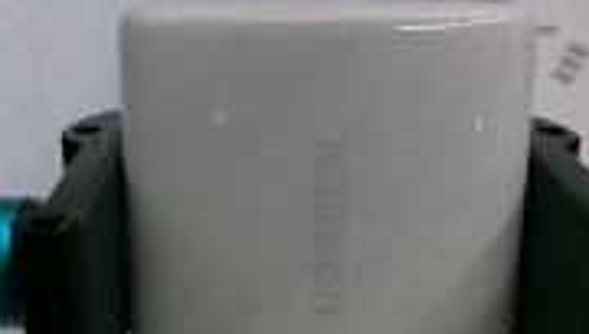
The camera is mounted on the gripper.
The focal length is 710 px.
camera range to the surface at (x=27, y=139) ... 28.1 cm
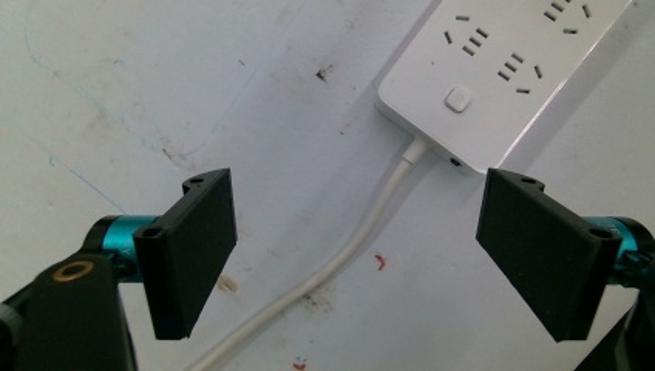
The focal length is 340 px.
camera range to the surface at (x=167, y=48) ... 24.4 cm
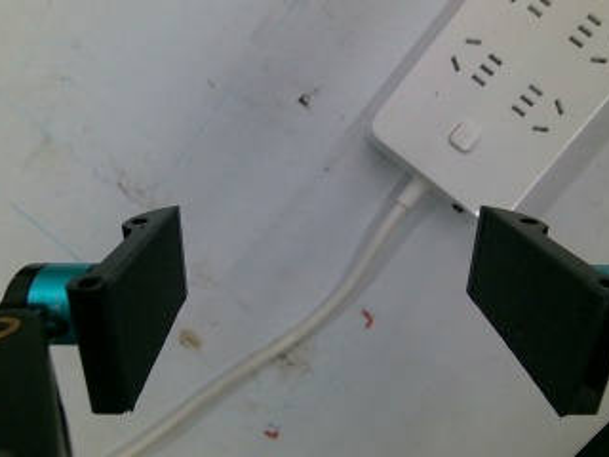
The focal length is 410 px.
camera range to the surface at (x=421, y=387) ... 25.1 cm
